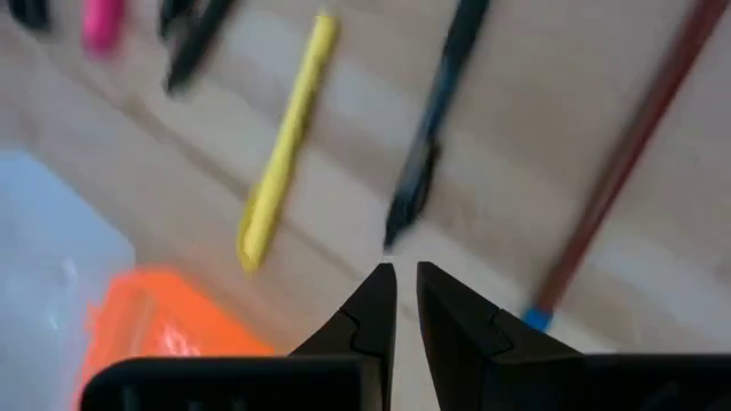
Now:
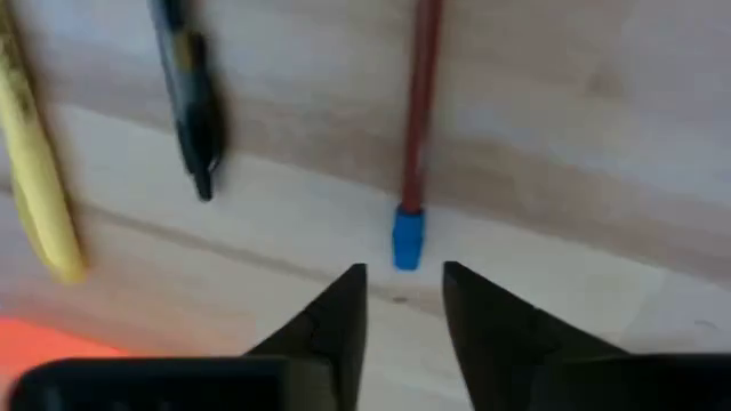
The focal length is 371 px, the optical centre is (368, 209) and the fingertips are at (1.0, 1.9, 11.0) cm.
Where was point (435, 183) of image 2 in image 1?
[568, 298]
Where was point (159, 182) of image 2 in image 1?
[352, 224]
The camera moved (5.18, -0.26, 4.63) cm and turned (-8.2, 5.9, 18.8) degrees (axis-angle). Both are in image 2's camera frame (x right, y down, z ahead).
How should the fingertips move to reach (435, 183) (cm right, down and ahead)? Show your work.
Same point in image 1: (568, 298)
Lens distortion: small
Corrected for the turn = (568, 298) rotated by (8.2, -5.9, -18.8) degrees = (528, 183)
Disparity in x = 528 - 435 = 93 px
Pixels from centre = 528 - 368 = 160 px
Depth = (focal length * move right - pixels from centre * move ahead) / disparity = (371 * 5.18 - 160 * 4.63) / 93 = (1921.78 - 740.8) / 93 = 1180.98 / 93 = 12.7 cm
Right of the camera = (x - centre x) * depth / focal length = (435 - 368) * 12.7 / 371 = 2.3 cm
Down from the camera = (y - centre y) * depth / focal length = (183 - 209) * 12.7 / 371 = -0.9 cm
Offset = (right, down, depth) - fingertips = (2.3, -0.9, 12.7) - (1.0, 1.9, 11.0) = (1.3, -2.8, 1.7) cm
Between the fingers? no
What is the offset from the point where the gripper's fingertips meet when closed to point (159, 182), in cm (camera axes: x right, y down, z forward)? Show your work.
Same point in image 1: (352, 224)
Lens distortion: small
Corrected for the turn = (352, 224) rotated by (8.2, -5.9, -18.8) degrees = (311, 182)
Disparity in x = 311 - 159 = 152 px
Pixels from centre = 311 - 368 = -57 px
Depth = (focal length * move right - pixels from centre * move ahead) / disparity = (371 * 5.18 - (-57) * 4.63) / 152 = (1921.78 - (-263.91)) / 152 = 2185.69 / 152 = 14.4 cm
Right of the camera = (x - centre x) * depth / focal length = (159 - 368) * 14.4 / 371 = -8.1 cm
Down from the camera = (y - centre y) * depth / focal length = (182 - 209) * 14.4 / 371 = -1.0 cm
Offset = (right, down, depth) - fingertips = (-8.1, -1.0, 14.4) - (1.0, 1.9, 11.0) = (-9.1, -2.9, 3.4) cm
Between the fingers? no
